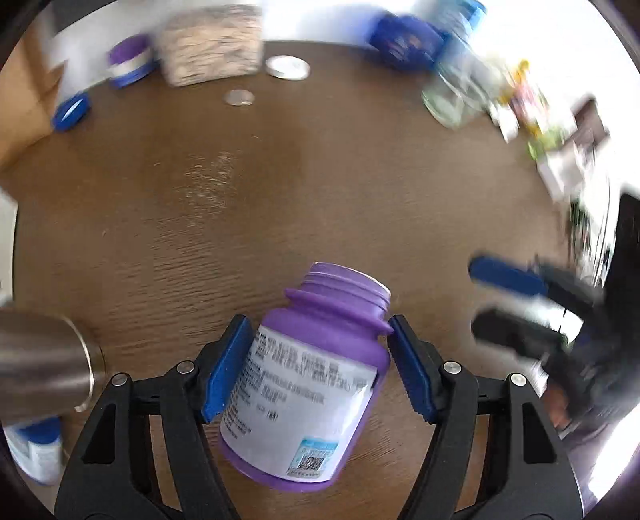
the table at (320, 192) distance from the surface at (342, 338) ... 113 mm
the surface at (342, 338)-to-table at (320, 192) depth gap ... 88 mm
depth at the surface at (198, 368) ... 72 mm
viewer distance to the surface at (455, 169) ... 211 mm
the surface at (265, 343) distance from viewpoint ... 86 mm
nearest to cam (the surface at (413, 193)|the surface at (285, 283)) ... the surface at (285, 283)
the surface at (485, 433) camera distance ... 141 mm
